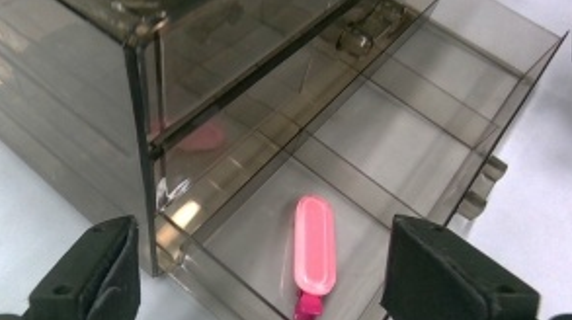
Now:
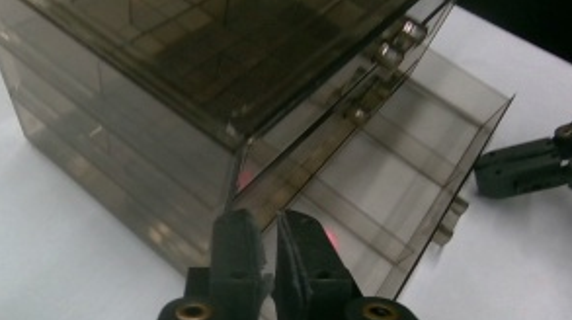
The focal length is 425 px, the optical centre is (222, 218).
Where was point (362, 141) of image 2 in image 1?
[369, 93]
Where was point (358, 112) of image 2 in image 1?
[361, 41]
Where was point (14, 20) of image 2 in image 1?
out of view
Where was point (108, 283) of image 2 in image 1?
[34, 267]
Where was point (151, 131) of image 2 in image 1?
[29, 38]
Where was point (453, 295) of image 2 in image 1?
hidden
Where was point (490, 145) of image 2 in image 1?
[533, 97]
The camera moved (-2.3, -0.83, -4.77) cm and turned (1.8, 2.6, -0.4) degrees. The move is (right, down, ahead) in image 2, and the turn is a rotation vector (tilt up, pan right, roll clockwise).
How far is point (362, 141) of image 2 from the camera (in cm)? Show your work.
In image 1: (369, 93)
Lens distortion: small
With the camera's turn undone = (369, 93) rotated by (-1.8, -2.6, 0.4) degrees = (347, 110)
Disparity in y = 110 − 141 = -31 px
Pixels from centre = 110 − 218 = -108 px
Depth = (focal length × move down − pixels from centre × move ahead) ÷ disparity = (425 × (-0.83) − (-108) × (-4.77)) ÷ (-31) = (-352.75 − 515.16) ÷ (-31) = -867.91 ÷ (-31) = 28.0 cm
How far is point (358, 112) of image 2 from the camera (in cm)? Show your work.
In image 1: (361, 41)
Lens distortion: small
With the camera's turn undone = (361, 41) rotated by (-1.8, -2.6, 0.4) degrees = (340, 60)
Disparity in y = 60 − 112 = -52 px
Pixels from centre = 60 − 218 = -158 px
Depth = (focal length × move down − pixels from centre × move ahead) ÷ disparity = (425 × (-0.83) − (-158) × (-4.77)) ÷ (-52) = (-352.75 − 753.66) ÷ (-52) = -1106.41 ÷ (-52) = 21.3 cm
